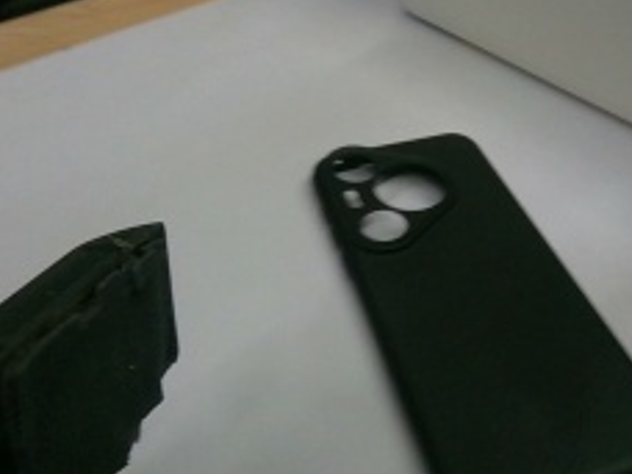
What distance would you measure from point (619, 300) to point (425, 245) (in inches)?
2.97

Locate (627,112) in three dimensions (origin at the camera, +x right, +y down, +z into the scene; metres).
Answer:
(0.152, -0.061, 0.277)

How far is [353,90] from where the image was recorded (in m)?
0.314

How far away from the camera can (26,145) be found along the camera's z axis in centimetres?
29.2

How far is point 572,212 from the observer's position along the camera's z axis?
0.804 feet

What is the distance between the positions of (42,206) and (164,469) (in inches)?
5.24

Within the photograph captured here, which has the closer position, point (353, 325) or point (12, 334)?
point (12, 334)

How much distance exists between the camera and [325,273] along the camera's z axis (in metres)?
0.229

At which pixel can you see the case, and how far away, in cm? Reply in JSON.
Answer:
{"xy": [486, 328], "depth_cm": 19.7}

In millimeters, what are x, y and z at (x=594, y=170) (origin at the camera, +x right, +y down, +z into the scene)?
(128, -31, 263)

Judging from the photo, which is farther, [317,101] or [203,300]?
[317,101]

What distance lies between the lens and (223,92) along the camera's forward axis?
0.315 metres

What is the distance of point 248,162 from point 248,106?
4.3cm

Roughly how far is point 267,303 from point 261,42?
0.187 metres

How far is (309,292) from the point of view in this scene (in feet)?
0.733

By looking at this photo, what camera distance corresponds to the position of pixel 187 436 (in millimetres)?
188

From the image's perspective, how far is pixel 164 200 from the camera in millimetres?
261

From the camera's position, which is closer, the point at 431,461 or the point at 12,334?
the point at 12,334
